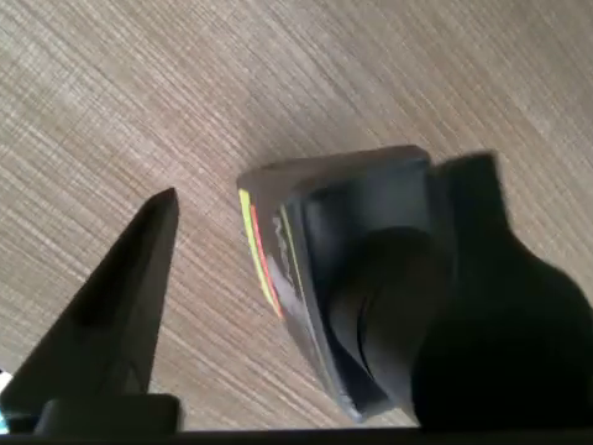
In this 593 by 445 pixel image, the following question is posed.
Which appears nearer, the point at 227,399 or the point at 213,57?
the point at 213,57

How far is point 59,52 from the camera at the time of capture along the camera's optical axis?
0.15m

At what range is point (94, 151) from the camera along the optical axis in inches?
6.43

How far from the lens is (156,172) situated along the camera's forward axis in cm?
17.0

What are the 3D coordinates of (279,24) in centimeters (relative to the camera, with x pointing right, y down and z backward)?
(-0.7, -8.2, -16.7)

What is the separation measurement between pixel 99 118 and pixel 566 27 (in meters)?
0.21

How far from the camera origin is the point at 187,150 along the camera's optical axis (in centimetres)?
17.1

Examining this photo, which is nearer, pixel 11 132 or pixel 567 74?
pixel 11 132

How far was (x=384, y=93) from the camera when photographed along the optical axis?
0.595 feet

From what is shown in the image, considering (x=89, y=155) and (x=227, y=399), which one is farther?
(x=227, y=399)

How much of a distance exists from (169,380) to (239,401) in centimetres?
3.7

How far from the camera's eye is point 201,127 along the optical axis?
17.0 centimetres

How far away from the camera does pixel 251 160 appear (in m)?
0.18

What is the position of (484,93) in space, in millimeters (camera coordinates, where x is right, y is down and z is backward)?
(86, -59, -190)

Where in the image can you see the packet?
[349, 266]

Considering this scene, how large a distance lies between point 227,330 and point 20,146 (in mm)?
122

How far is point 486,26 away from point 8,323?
0.826 feet

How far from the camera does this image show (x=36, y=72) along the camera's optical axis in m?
0.15
